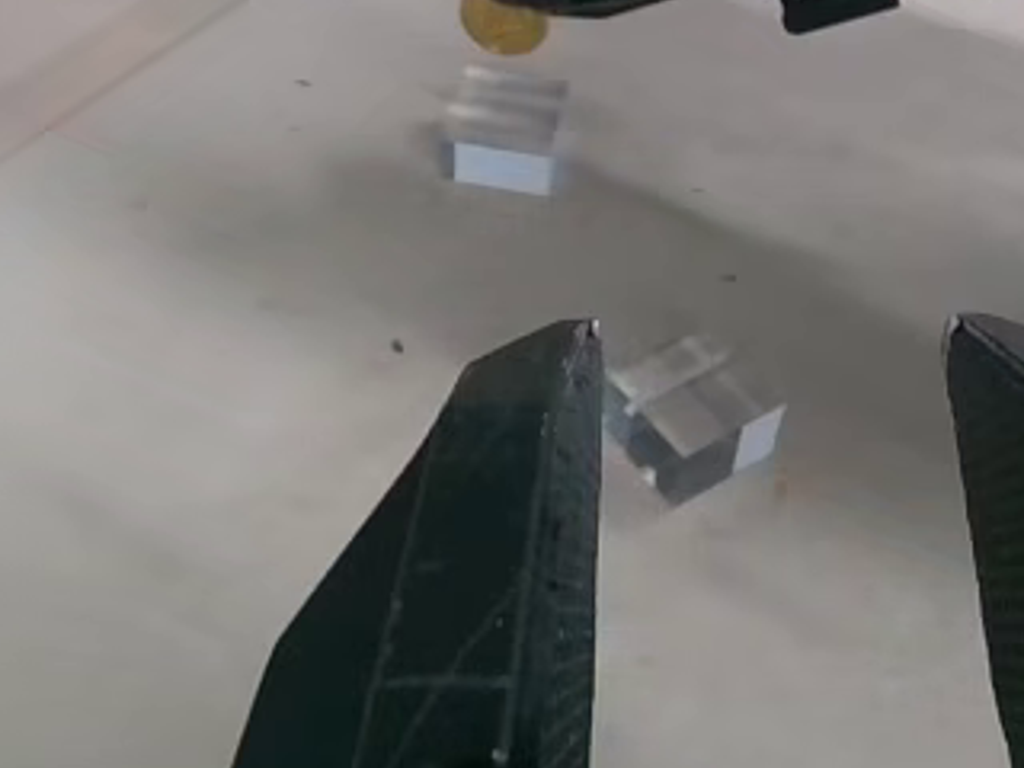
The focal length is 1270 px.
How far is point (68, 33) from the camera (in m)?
0.356
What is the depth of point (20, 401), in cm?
26.4
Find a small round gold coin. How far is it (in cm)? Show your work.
Position in the image: (500, 17)
Opposite edges: (461, 3), (539, 47)
Span in pixels = √((539 − 461)² + (47 − 3)²) = 90 px
True span ≈ 2.3 cm
Distance = focal length × true span ÷ span in pixels = 1270 × 2.3 ÷ 90 = 32.5 cm
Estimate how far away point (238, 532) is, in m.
0.248
